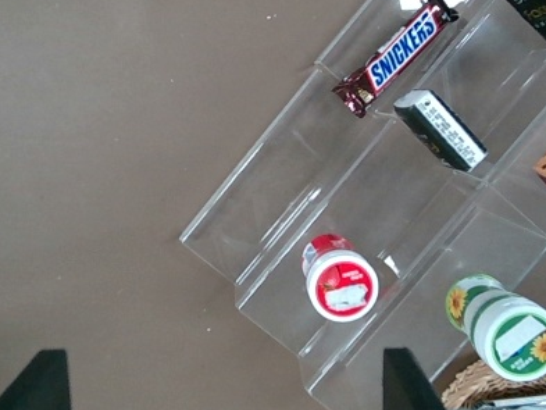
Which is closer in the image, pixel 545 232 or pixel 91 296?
pixel 545 232

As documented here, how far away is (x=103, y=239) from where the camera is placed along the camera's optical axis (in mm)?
589

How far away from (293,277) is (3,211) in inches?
12.26

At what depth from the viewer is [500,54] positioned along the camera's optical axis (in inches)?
22.28

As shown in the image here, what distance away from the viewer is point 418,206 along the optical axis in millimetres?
592

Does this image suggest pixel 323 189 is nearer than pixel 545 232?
No

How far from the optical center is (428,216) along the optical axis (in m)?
0.59

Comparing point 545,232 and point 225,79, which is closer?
point 545,232

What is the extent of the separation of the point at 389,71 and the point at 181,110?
217mm

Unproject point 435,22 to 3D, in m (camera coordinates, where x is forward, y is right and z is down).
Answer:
(0.491, 0.147, -0.165)

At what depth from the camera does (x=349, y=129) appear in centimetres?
57.9

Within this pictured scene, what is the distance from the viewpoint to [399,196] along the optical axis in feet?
1.94

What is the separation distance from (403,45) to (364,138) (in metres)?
0.12

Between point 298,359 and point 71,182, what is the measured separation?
0.31m

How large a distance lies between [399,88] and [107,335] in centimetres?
40.3

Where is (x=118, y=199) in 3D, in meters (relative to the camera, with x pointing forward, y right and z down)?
(0.582, -0.163, -0.006)

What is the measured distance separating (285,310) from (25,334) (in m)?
0.28

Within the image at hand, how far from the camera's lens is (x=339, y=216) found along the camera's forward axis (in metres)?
0.59

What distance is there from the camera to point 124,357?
611 millimetres

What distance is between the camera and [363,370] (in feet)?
1.81

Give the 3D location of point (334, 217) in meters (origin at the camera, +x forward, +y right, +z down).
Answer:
(0.590, 0.065, 0.013)
